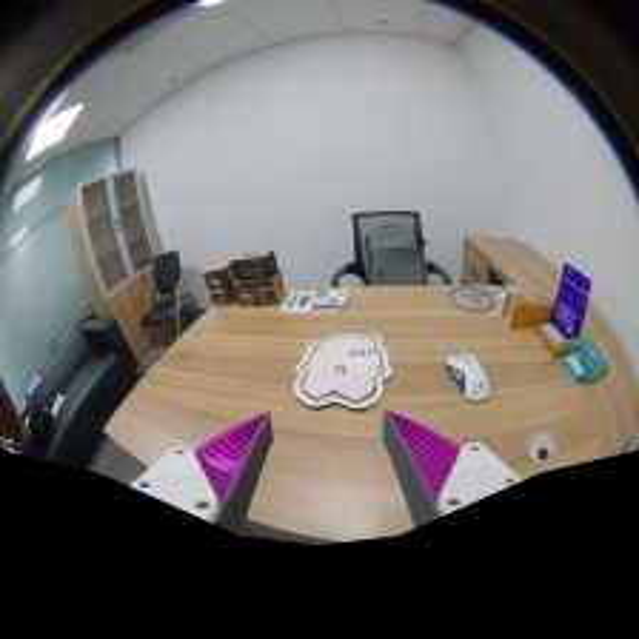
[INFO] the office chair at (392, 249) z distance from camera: 1.292 m
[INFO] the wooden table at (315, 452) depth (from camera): 0.356 m
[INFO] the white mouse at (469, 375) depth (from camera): 0.391 m
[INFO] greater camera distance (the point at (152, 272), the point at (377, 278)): The point at (152, 272)
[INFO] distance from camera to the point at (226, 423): 0.424 m
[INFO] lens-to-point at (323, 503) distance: 0.276 m
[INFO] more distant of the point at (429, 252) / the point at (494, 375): The point at (429, 252)
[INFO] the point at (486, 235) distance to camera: 1.516 m
